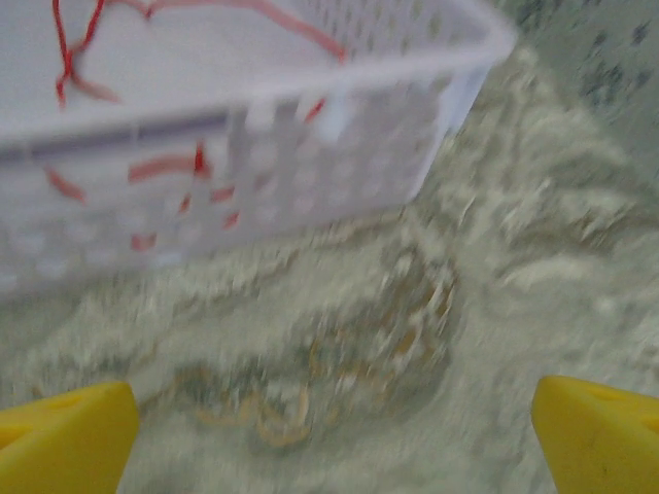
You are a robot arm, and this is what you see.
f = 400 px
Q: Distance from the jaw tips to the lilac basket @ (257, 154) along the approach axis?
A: 0.051 meters.
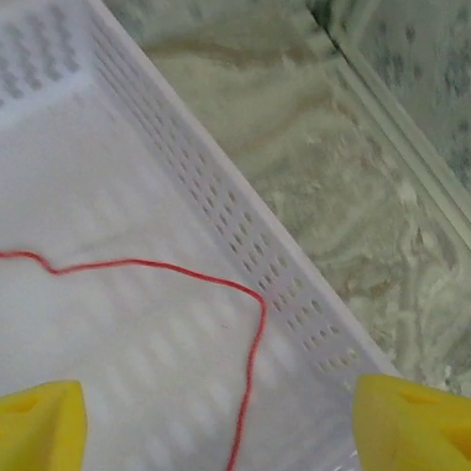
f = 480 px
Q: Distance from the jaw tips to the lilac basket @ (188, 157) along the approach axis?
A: 0.210 meters.
